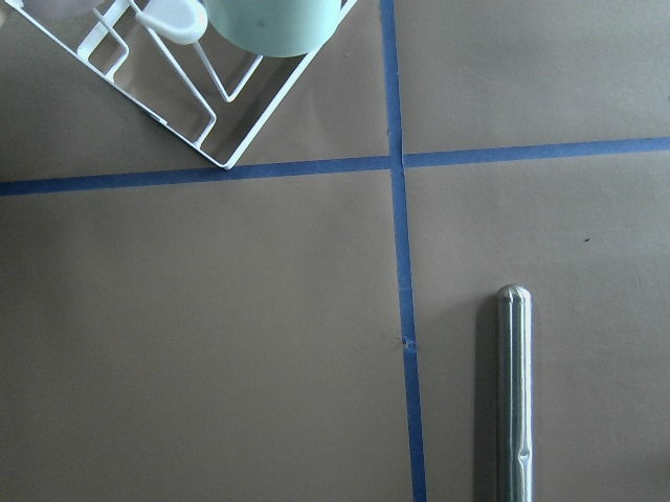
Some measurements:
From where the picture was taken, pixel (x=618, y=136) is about 355 millimetres away.
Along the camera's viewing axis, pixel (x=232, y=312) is 351 millimetres out.
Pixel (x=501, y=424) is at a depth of 347 millimetres.
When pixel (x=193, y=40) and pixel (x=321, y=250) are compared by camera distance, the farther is pixel (x=321, y=250).
